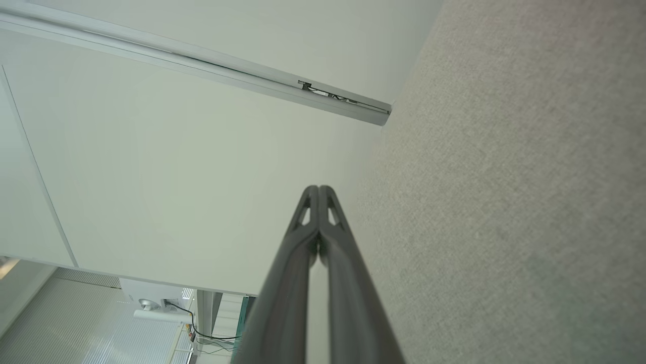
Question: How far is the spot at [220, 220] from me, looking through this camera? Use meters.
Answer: 0.886

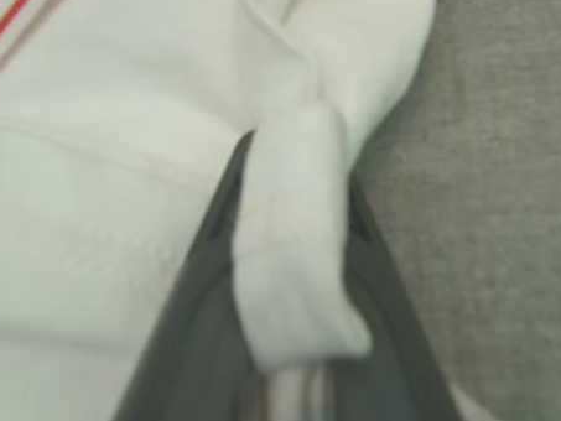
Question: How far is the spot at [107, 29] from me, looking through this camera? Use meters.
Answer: 0.106

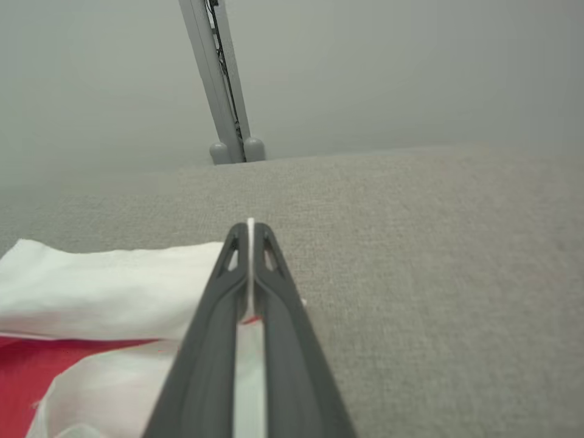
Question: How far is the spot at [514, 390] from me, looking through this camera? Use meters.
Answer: 0.134

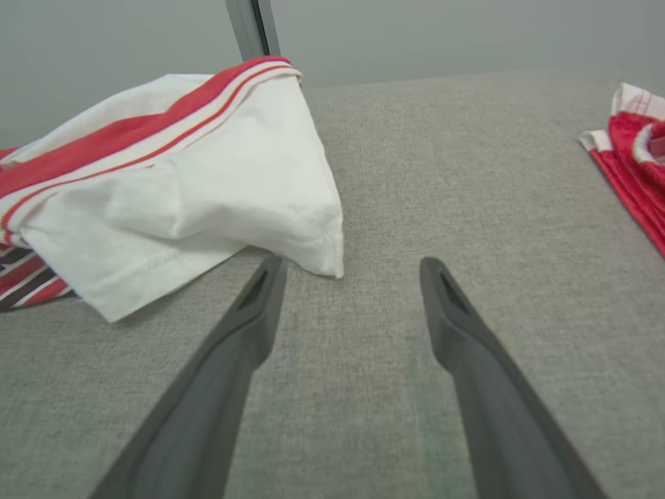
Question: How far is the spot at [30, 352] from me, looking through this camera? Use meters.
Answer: 0.142

